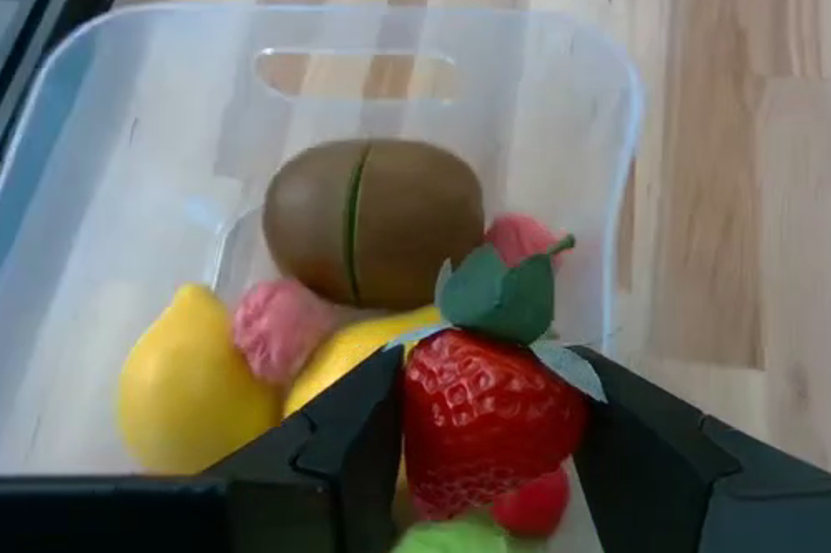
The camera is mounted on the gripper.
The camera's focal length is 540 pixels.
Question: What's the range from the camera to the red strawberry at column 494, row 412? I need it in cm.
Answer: about 8.3 centimeters

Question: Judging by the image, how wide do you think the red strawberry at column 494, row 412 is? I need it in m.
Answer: about 0.029 meters

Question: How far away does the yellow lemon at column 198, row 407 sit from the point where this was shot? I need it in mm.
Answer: about 135 millimeters

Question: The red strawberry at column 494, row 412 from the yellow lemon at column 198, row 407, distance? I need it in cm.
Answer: about 8.8 centimeters

